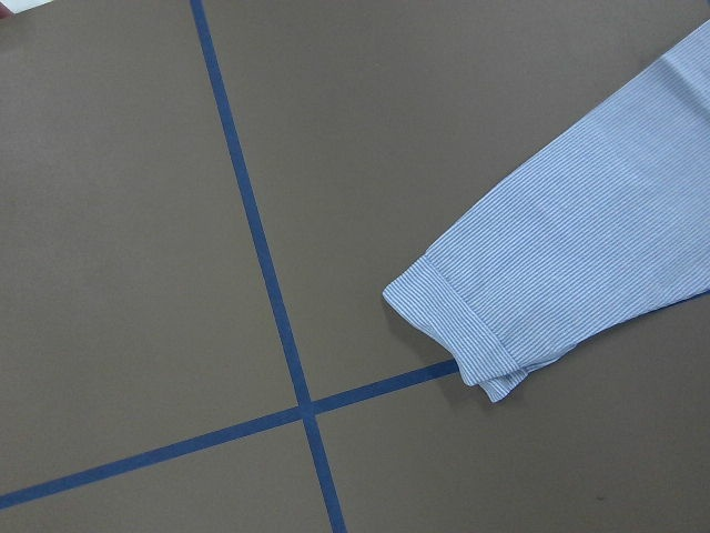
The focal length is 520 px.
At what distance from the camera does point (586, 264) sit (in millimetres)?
383

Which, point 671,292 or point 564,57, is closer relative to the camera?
point 671,292

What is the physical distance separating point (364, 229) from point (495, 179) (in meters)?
0.109

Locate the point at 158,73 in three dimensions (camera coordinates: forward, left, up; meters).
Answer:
(0.433, 0.166, 0.164)

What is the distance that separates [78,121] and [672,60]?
48.1 cm

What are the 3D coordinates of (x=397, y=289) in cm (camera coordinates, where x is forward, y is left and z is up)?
(38.7, -3.2, -1.5)

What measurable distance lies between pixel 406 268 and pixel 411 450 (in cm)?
13.4

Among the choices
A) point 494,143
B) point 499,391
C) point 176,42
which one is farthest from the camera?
point 176,42

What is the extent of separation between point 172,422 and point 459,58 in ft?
1.190

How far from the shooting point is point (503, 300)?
14.87 inches

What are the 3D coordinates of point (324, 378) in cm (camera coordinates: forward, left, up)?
(38.7, 2.3, -8.1)

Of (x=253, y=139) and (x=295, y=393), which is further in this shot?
(x=253, y=139)

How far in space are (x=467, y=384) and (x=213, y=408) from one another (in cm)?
18.9

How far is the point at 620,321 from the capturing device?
0.374 metres

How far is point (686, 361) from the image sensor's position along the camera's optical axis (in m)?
0.370

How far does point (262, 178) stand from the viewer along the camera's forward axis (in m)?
0.413

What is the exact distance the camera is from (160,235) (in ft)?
1.353

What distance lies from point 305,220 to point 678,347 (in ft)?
0.953

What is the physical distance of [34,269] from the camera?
0.416 m

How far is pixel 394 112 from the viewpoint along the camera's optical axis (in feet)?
1.356

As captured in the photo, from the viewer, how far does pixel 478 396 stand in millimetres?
377

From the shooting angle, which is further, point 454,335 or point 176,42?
point 176,42

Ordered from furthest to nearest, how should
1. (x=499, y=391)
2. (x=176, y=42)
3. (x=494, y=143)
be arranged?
(x=176, y=42) → (x=494, y=143) → (x=499, y=391)
